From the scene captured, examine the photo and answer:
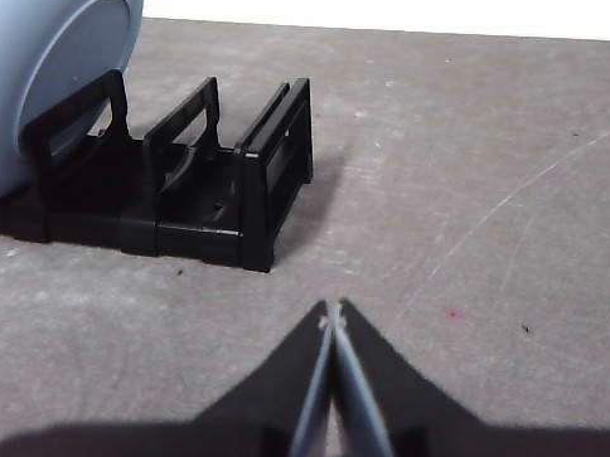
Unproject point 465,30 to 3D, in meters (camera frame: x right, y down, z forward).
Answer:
(0.208, -0.257, 0.719)

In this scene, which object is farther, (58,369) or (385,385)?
(58,369)

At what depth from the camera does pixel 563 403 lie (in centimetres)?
25.4

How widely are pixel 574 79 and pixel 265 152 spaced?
0.412m

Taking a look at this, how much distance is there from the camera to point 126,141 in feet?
1.433

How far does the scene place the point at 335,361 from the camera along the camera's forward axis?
114mm

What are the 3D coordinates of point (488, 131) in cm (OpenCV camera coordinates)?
(15.8, -8.4, 48.1)

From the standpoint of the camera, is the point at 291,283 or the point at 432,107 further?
the point at 432,107

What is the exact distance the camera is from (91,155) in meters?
0.406

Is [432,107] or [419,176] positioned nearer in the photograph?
[419,176]

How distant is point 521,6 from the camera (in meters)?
0.686

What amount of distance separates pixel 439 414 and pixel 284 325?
0.733ft

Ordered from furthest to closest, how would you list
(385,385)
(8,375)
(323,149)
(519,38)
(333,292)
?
(519,38) > (323,149) > (333,292) > (8,375) > (385,385)

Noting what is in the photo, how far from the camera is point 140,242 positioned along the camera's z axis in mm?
351

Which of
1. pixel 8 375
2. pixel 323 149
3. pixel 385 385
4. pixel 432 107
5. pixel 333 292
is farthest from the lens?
pixel 432 107

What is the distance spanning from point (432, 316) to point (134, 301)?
0.535 ft

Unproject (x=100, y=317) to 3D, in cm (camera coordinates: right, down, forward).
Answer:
(-10.8, 4.7, 31.1)

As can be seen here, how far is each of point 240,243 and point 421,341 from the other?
11.7 centimetres

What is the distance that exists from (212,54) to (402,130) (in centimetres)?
28.6

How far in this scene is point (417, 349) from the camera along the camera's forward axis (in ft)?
0.931

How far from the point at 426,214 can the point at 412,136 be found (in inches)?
4.68

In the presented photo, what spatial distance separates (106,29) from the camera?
14.12 inches

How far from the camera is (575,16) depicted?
67.7 centimetres
